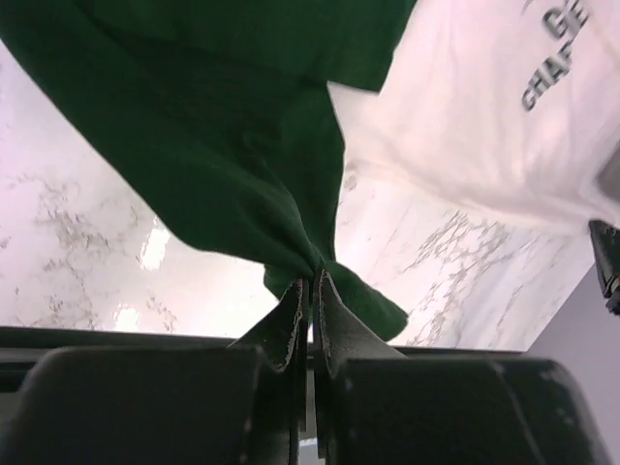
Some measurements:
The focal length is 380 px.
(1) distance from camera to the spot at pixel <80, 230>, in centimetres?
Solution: Roughly 23.3 cm.
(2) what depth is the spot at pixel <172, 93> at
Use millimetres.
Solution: I'd say 216 mm.
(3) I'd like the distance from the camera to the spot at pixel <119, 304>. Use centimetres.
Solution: 27.0 cm or so.
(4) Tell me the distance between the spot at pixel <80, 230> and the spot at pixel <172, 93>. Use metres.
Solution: About 0.102 m, straight-line.
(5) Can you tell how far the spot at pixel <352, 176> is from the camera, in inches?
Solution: That's 12.4 in.
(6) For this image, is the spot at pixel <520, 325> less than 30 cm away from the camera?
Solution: no
